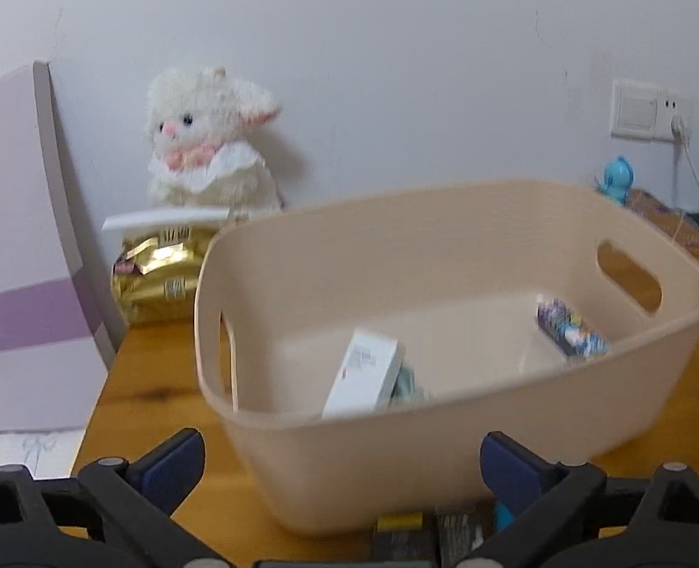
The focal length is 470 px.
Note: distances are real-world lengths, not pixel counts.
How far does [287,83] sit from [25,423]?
0.689 m

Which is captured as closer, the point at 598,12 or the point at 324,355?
the point at 324,355

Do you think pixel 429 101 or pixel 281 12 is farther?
pixel 429 101

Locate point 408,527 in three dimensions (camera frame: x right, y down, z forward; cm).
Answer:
(3.1, 12.4, 21.4)

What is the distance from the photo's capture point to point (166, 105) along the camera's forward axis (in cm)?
45.4

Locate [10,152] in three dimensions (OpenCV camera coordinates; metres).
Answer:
(-0.442, -0.186, 0.477)

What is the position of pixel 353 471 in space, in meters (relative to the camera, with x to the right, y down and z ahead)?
(0.002, 0.082, 0.194)

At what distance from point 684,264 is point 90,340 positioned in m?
0.678

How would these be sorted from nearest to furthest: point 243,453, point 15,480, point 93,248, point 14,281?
point 15,480
point 243,453
point 14,281
point 93,248

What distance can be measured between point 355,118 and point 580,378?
19.24 inches

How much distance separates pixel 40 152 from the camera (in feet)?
1.589

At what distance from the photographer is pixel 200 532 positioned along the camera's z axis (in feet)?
0.818

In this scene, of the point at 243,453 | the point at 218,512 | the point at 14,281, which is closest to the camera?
the point at 243,453

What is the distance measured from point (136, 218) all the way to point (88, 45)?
0.990 feet

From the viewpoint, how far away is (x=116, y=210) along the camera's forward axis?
2.011 ft

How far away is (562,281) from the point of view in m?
0.388

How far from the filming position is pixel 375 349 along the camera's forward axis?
28.1 cm

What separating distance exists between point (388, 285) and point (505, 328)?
10.8 cm

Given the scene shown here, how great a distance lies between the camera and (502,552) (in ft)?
0.202

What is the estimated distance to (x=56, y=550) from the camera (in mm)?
53

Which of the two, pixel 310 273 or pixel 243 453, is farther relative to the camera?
pixel 310 273

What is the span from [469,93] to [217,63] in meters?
0.331

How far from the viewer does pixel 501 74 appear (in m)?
0.569
